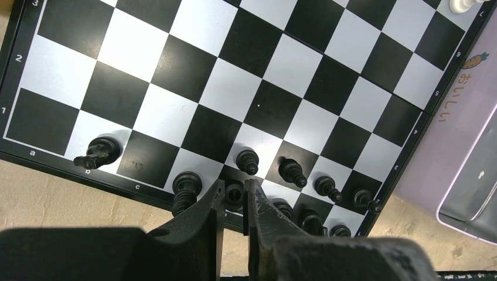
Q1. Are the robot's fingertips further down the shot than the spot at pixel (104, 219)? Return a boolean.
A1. false

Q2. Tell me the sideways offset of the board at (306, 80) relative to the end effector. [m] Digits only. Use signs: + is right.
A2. 0.044

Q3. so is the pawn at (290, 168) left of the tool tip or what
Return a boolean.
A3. false

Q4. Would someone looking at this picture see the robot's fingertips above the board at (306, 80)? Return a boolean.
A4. false

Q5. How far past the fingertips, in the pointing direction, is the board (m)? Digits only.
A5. 0.065

